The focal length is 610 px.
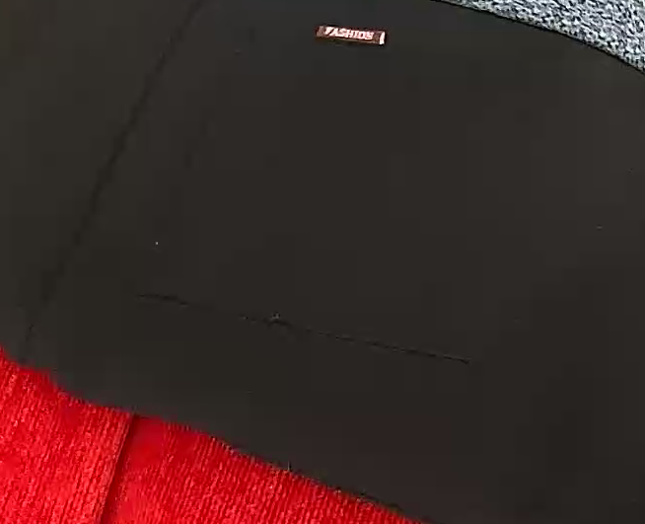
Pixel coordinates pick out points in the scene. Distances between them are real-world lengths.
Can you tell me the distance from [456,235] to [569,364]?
48mm

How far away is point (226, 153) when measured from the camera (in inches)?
7.05

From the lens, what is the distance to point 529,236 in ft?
0.561

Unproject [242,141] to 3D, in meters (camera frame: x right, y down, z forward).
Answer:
(-0.024, -0.037, 0.181)

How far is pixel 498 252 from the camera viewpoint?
0.169 m

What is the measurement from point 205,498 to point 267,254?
7.0 cm

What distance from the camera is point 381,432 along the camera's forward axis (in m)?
0.152

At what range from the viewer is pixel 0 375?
168 millimetres

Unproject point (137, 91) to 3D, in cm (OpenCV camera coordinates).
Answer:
(-5.8, -5.7, 18.7)

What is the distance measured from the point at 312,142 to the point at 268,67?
0.107 ft

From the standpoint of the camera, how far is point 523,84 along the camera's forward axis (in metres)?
0.190

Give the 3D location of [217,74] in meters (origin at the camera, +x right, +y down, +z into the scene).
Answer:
(-0.033, -0.062, 0.190)

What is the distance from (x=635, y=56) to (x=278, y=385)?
0.559 ft

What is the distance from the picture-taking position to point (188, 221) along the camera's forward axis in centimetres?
17.1

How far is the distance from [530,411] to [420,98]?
0.329 feet

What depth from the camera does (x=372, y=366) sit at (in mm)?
158

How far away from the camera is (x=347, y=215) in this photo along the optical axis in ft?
0.566

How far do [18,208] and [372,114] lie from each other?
0.362 feet
